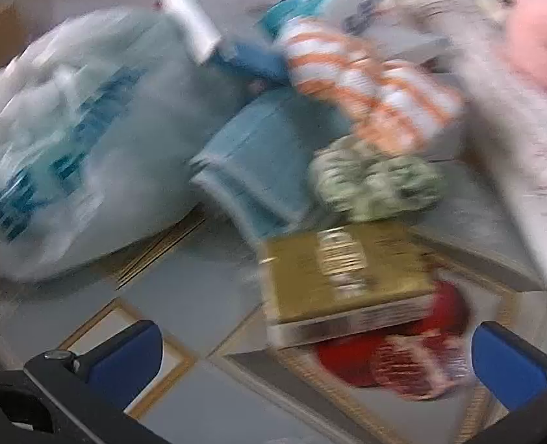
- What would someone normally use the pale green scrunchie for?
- Tying back hair
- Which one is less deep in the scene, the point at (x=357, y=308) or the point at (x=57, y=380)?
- the point at (x=57, y=380)
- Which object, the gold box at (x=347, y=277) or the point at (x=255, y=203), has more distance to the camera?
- the point at (x=255, y=203)
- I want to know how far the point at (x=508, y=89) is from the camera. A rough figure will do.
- 31 cm
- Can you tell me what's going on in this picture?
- A gripper with blue-padded fingers is facing a gold box on a patterned tile surface, with a scrunchie, an orange-and-white striped item, a folded blue cloth and a plastic bag nearby.
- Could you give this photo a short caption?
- A gold box sits among cloth items and a plastic bag on patterned tiles.
